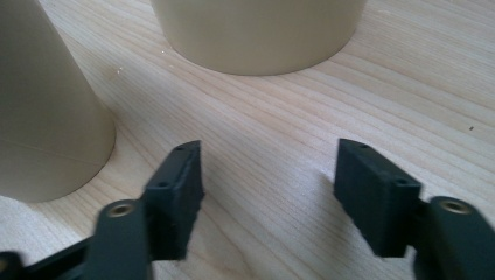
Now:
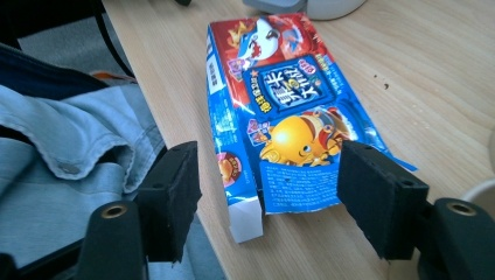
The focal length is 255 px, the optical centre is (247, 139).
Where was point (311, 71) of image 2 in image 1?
out of view
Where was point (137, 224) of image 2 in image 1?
on the gripper
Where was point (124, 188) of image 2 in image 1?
out of view
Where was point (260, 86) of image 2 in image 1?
out of view
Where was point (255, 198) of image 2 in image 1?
out of view
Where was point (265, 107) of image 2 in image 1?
out of view
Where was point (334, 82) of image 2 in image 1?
out of view
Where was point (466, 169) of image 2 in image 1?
[135, 31]
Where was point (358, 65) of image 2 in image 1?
out of view
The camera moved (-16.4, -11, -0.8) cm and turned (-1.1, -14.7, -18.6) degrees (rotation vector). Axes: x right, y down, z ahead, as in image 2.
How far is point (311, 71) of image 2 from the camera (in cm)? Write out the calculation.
Same point in image 1: out of view, so can't triangulate
Estimated depth ≈ 20.5 cm
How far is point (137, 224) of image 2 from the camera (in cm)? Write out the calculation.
Same point in image 1: it moves with the camera, so can't triangulate
Estimated depth ≈ 6.1 cm
